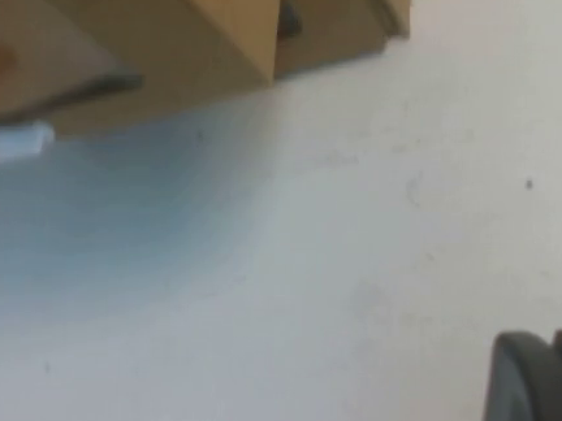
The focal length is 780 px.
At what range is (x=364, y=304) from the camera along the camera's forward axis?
38.5 centimetres

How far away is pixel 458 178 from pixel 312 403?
135 millimetres

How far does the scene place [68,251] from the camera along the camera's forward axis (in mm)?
517

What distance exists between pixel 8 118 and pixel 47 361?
15.9cm

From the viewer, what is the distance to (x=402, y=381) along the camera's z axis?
35.3cm

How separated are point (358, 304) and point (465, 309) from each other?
53mm

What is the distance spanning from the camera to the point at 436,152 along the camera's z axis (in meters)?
0.42

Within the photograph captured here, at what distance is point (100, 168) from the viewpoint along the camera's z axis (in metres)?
0.55

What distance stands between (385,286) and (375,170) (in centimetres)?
7.5

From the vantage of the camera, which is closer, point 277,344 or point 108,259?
point 277,344

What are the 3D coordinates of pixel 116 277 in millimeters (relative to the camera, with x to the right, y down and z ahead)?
(-102, 41, 481)

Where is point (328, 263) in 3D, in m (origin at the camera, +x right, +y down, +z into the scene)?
(0.025, 0.028, 0.410)

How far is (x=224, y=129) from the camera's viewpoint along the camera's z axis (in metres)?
0.51

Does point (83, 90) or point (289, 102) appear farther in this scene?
point (289, 102)

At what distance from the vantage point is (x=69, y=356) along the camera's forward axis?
0.46m

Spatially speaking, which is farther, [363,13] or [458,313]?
[363,13]

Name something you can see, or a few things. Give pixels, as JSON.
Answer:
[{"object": "box", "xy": [34, 38]}]

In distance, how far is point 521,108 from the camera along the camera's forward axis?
41.0 centimetres
